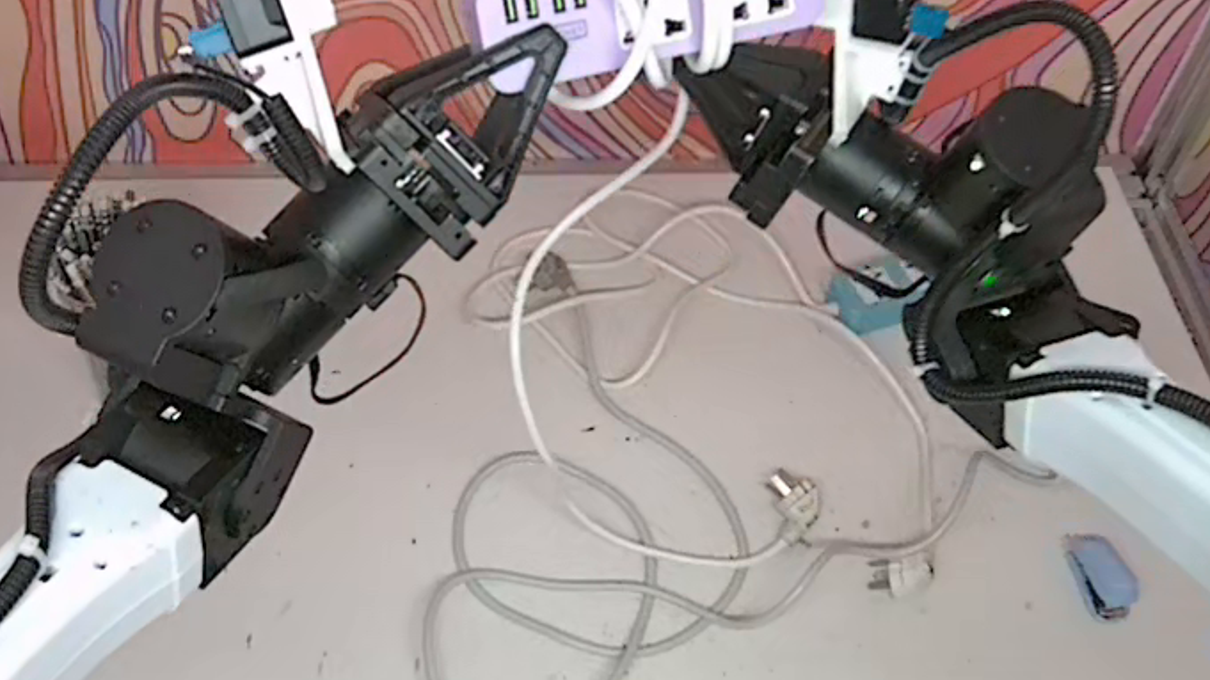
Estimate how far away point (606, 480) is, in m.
1.011
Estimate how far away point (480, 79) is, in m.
0.558
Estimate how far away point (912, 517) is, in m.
0.984
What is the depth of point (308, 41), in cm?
54.6
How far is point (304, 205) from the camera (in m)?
0.573
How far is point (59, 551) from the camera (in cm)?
51.2
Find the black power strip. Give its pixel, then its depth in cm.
(631, 485), 101.2 cm
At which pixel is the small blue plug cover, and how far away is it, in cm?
(1100, 576), 93.4 cm
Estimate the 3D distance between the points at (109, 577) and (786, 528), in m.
0.603
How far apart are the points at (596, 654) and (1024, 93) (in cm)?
49.6
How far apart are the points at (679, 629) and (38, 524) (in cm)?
55.0
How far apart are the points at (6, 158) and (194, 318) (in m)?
0.843
